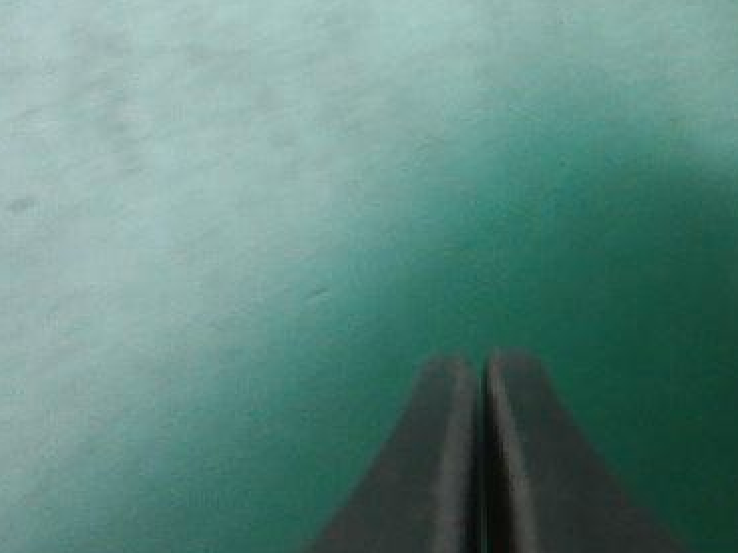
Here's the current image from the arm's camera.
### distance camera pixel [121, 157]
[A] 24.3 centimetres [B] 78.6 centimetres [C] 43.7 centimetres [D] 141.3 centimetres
[A]

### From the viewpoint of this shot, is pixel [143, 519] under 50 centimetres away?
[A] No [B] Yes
[B]

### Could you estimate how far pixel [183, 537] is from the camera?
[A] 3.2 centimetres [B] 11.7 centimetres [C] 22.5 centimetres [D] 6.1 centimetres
[C]

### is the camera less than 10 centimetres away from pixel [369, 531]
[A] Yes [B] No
[A]

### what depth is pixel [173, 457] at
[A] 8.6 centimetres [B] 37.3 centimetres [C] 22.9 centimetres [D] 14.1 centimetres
[C]

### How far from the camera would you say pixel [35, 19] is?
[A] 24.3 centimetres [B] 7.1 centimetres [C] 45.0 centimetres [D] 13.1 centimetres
[A]

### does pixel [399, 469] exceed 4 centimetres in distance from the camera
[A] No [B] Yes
[B]

